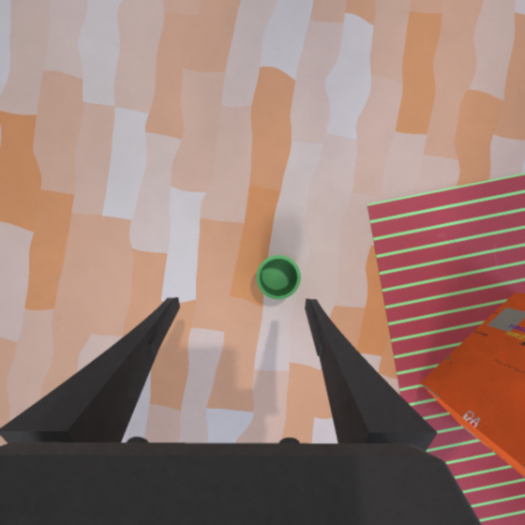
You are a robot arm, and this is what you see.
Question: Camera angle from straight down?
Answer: 3°

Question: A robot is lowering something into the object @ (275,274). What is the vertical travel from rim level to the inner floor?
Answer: 0.020 metres

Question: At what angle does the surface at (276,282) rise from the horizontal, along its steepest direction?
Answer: 0°

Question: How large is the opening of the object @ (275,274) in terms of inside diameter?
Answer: 0.029 metres

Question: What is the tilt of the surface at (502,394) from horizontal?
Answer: 90°

